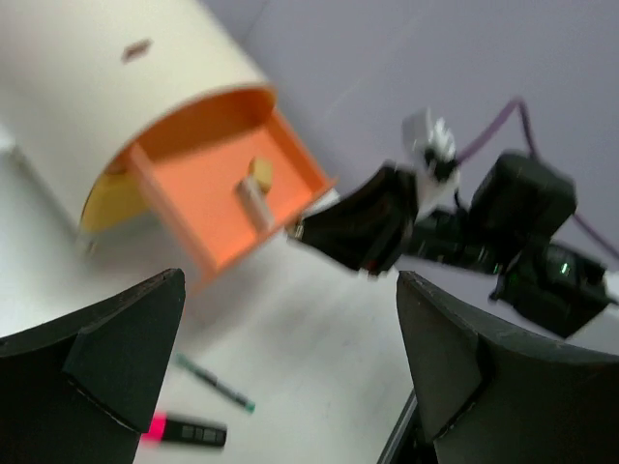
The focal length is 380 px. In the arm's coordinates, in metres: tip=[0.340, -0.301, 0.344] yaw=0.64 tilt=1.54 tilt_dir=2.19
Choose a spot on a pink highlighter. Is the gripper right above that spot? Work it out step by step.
Pink highlighter: at (168, 427)
Spot straight below the gripper: (95, 420)
Offset right in the picture ≈ 0.067 m
Offset up in the picture ≈ 0.000 m
Picture right, in the arm's axes = (cos(yaw), sin(yaw)) = (cos(0.64), sin(0.64)) = (0.802, 0.597)
Picture up, in the arm's axes = (-sin(yaw), cos(yaw)) = (-0.597, 0.802)
Move = offset right × picture right + offset up × picture up = 0.067 × (0.802, 0.597) + 0.000 × (-0.597, 0.802) = (0.054, 0.040) m
Target = tip + move = (0.340, -0.301) + (0.054, 0.040) = (0.394, -0.261) m
Distance to move = √(0.054² + 0.040²) = 0.067 m
Lined up (within 0.02 m)? 0.067 ≥ 0.02, so no
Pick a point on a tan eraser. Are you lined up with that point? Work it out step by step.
Tan eraser: at (261, 168)
Spot straight below the gripper: (95, 420)
Offset right in the picture ≈ 0.054 m
Offset up in the picture ≈ 0.219 m
Picture right, in the arm's axes = (cos(yaw), sin(yaw)) = (cos(0.64), sin(0.64)) = (0.802, 0.597)
Picture up, in the arm's axes = (-sin(yaw), cos(yaw)) = (-0.597, 0.802)
Move = offset right × picture right + offset up × picture up = 0.054 × (0.802, 0.597) + 0.219 × (-0.597, 0.802) = (-0.087, 0.208) m
Target = tip + move = (0.340, -0.301) + (-0.087, 0.208) = (0.253, -0.093) m
Distance to move = √((-0.087)² + 0.208²) = 0.225 m
Lined up (within 0.02 m)? 0.225 ≥ 0.02, so no
